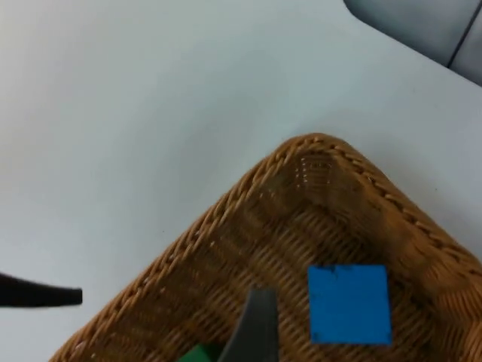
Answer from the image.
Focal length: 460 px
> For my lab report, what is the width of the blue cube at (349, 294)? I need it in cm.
Approximately 4.9 centimetres.
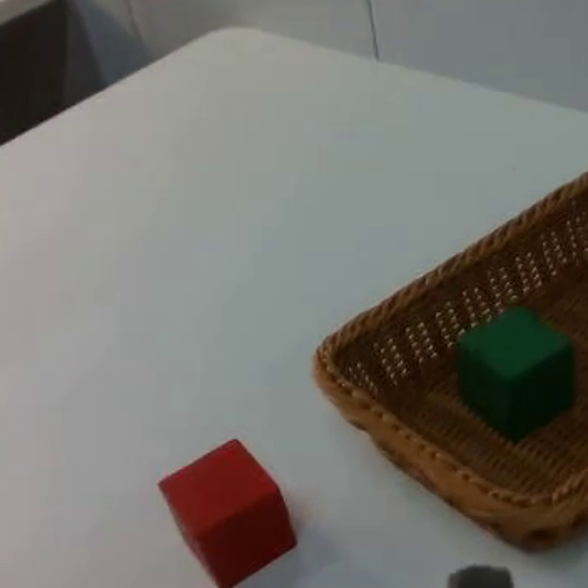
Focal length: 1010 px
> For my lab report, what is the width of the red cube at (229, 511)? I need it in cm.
Approximately 5.3 centimetres.
